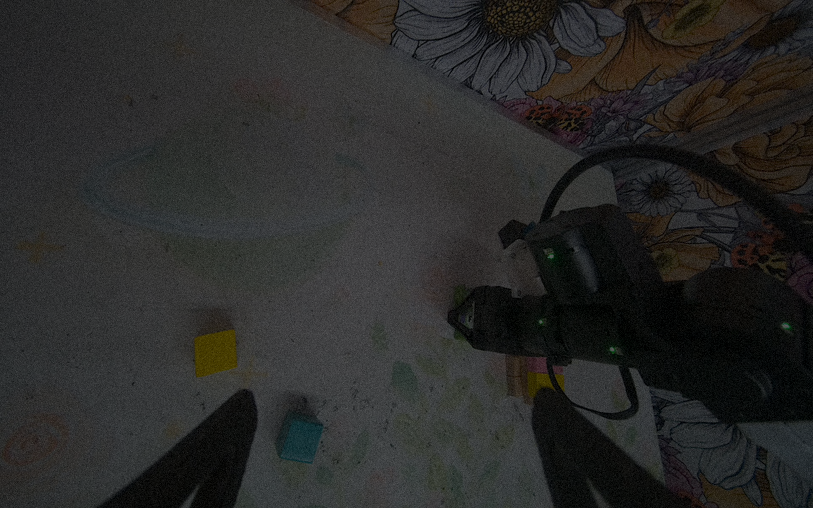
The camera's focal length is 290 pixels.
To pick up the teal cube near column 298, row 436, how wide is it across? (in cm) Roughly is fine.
4
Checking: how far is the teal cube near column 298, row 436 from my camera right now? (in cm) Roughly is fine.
26
